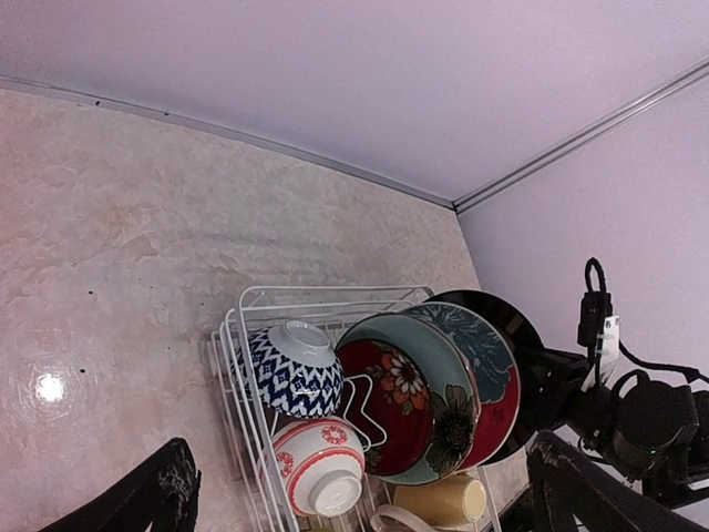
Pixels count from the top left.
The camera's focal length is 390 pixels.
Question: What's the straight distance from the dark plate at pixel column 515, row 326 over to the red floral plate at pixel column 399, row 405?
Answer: 0.159 m

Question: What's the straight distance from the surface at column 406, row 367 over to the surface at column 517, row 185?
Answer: 0.739 m

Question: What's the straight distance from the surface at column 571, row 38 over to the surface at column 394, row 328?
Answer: 0.556 m

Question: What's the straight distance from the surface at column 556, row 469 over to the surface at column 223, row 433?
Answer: 0.365 m

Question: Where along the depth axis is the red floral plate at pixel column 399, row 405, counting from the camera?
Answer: 0.397 m

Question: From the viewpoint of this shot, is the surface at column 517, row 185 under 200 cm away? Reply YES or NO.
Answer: YES

